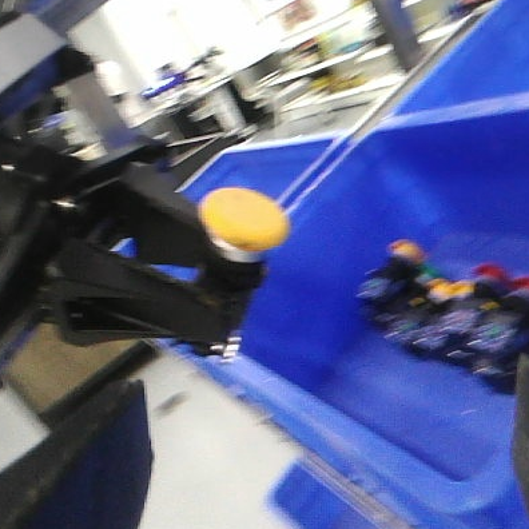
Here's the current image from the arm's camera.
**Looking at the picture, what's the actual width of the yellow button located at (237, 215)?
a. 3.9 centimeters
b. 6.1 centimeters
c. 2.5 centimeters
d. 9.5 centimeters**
a

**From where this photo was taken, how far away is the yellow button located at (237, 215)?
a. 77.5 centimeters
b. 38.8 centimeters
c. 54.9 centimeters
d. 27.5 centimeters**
d

